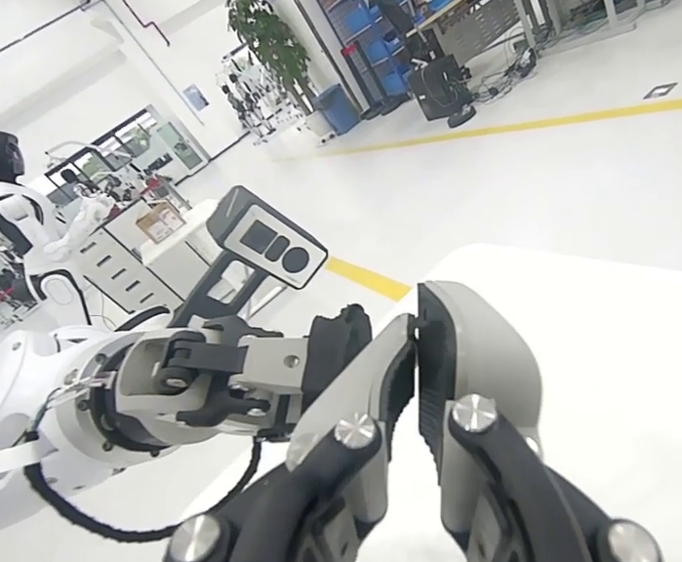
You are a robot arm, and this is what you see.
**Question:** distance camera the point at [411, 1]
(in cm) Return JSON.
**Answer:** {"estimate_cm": 401.2}

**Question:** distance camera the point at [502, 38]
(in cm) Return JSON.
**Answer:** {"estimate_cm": 389.1}

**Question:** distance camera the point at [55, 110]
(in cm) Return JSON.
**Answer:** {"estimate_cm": 600.9}

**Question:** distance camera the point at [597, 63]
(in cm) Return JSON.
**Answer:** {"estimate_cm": 279.3}

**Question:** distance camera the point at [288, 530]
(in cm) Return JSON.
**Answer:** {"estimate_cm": 6.9}

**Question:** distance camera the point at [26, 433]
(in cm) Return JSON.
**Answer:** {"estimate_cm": 26.0}

